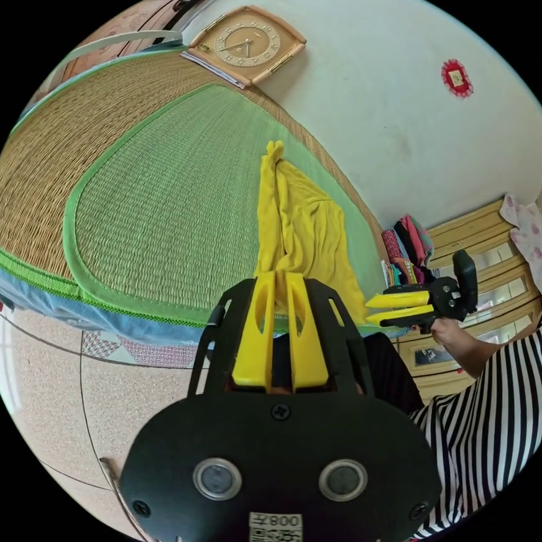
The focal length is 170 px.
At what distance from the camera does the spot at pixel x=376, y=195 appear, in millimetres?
Around 1161mm.

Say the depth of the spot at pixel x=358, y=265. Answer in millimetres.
The spot at pixel x=358, y=265 sits about 588mm away.

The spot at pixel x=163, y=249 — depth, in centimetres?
Roughly 15.9cm.

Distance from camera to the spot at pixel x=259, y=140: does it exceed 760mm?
Nope.

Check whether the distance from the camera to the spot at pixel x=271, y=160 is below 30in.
Yep.

